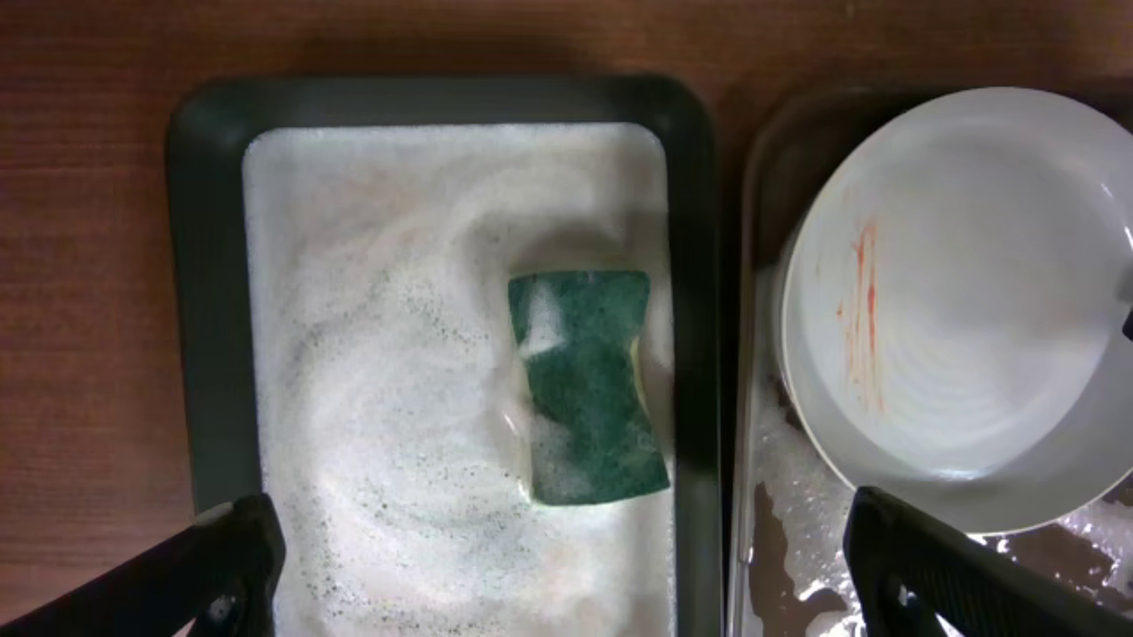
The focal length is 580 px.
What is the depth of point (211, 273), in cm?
21.2
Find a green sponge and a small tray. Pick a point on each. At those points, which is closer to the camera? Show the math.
Green sponge: at (576, 308), depth ≈ 21.3 cm
Small tray: at (824, 122), depth ≈ 24.8 cm
Depths: 21.3 < 24.8
Answer: green sponge
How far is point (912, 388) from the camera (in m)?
0.26
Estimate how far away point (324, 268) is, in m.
0.23
